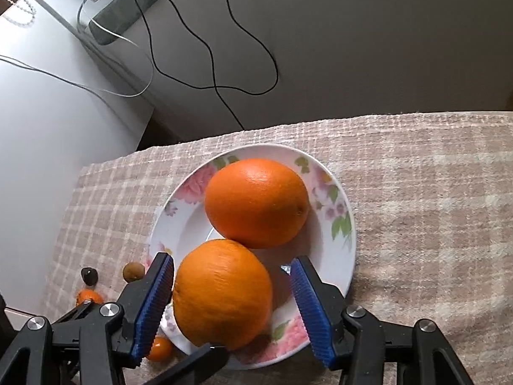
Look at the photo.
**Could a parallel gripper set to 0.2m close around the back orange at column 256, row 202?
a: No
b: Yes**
b

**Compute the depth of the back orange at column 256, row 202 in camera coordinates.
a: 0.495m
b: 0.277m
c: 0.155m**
c

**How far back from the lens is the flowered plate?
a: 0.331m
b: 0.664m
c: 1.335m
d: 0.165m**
d

